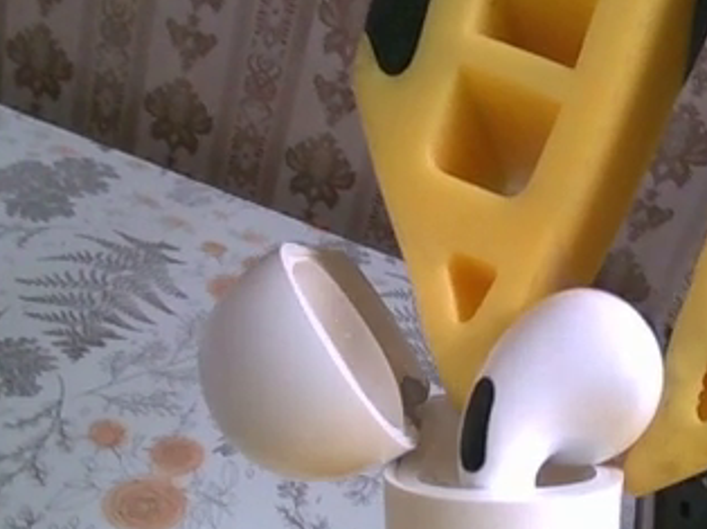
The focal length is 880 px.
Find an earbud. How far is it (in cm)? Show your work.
Position in the image: (568, 386)
Edge pixels: (462, 423), (657, 347)
Size in the image = √((657 − 462)² + (423 − 347)²) = 209 px
Physical size ≈ 1.8 cm
Distance from the camera = focal length × physical size ÷ size in the image = 880 × 1.8 ÷ 209 = 7.6 cm
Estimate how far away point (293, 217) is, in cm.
82.3
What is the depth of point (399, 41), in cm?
8.4
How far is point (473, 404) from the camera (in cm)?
7.6
